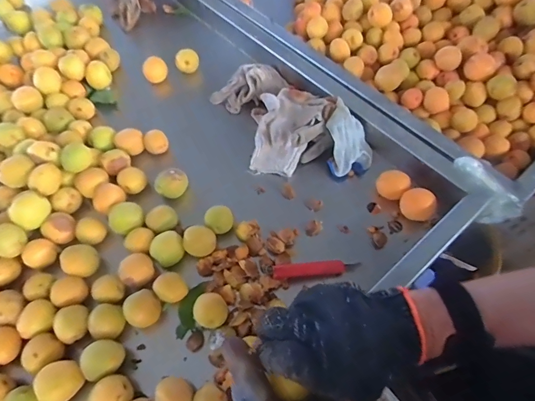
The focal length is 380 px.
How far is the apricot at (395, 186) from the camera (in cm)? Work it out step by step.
Opposite edges: (375, 184), (411, 184)
Real size across the line of sight ~ 5.2 cm
Apparent size = 411 - 375 = 36 px
Distance = focal length * real size / apparent size = 380 * 5.2 / 36 = 54.9 cm
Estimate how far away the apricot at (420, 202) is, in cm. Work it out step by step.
Opposite edges: (399, 204), (436, 204)
Real size across the line of sight ~ 5.2 cm
Apparent size = 436 - 399 = 37 px
Distance = focal length * real size / apparent size = 380 * 5.2 / 37 = 53.4 cm
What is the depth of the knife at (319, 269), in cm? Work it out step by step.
Opposite edges: (268, 271), (360, 264)
Real size across the line of sight ~ 11.9 cm
Apparent size = sqrt((360 - 268)**2 + (271 - 264)**2) = 92 px
Distance = focal length * real size / apparent size = 380 * 11.9 / 92 = 49.2 cm
